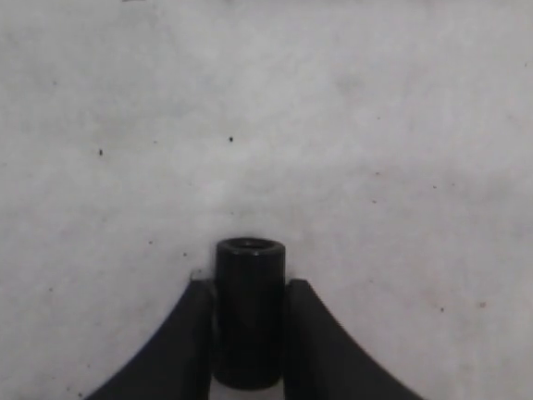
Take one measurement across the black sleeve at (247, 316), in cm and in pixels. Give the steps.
Actual size ≈ 3.6 cm
Endpoints: (246, 390), (250, 237)
Size in the image = √((250 - 246)² + (390 - 237)²) = 153 px
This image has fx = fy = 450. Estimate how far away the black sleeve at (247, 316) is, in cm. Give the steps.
Distance from the camera = focal length × actual size / size in the image = 450 × 3.6 / 153 = 10.6 cm
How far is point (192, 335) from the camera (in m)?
0.081
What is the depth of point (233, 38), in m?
0.117
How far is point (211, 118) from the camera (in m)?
0.118
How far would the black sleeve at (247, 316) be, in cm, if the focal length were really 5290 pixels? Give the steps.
Distance from the camera = focal length × actual size / size in the image = 5290 × 3.6 / 153 = 124.5 cm
